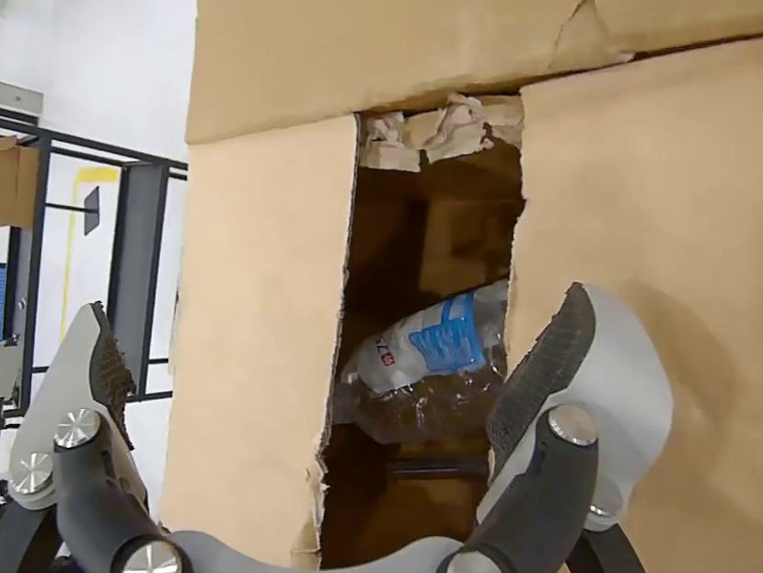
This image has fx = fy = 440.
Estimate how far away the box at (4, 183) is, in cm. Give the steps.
Real span ~ 21.4 cm
Edge pixels: (3, 225), (7, 137)
Span in the image = sqrt((7 - 3)**2 + (225 - 137)**2) = 88 px
Distance from the camera = focal length * real span / span in the image = 440 * 21.4 / 88 = 107.0 cm
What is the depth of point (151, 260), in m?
1.34
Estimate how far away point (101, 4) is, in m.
2.81
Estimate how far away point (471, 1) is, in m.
0.12
